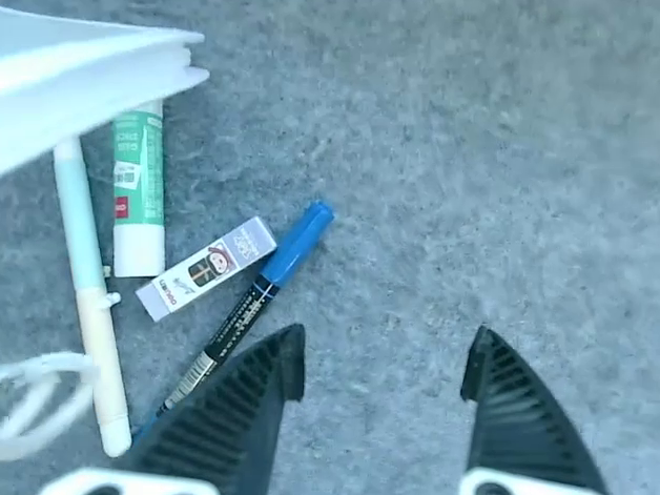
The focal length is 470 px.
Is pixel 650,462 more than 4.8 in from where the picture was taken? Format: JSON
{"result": true}
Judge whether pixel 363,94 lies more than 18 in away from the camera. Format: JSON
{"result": false}
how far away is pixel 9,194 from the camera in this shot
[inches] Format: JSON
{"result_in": 8.6}
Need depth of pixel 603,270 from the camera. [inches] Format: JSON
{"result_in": 7.9}
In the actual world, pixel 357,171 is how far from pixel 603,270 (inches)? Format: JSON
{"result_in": 4.5}
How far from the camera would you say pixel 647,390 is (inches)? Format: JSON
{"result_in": 7.7}
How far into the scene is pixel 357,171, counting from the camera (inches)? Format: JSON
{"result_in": 8.2}
